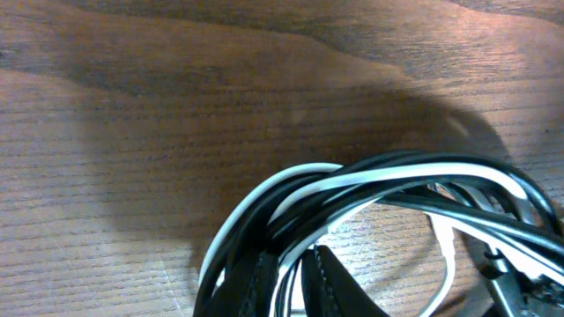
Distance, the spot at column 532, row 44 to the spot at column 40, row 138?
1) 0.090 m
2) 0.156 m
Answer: 2)
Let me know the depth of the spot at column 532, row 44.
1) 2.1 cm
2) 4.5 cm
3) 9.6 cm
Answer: 3)
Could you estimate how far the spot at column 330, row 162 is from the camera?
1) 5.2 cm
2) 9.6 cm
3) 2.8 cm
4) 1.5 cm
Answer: 2)
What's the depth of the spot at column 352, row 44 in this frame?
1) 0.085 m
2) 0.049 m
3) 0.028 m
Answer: 1)
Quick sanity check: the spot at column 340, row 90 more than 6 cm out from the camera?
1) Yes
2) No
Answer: 1)
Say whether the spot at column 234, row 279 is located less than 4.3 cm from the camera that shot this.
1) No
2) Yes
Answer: 1)
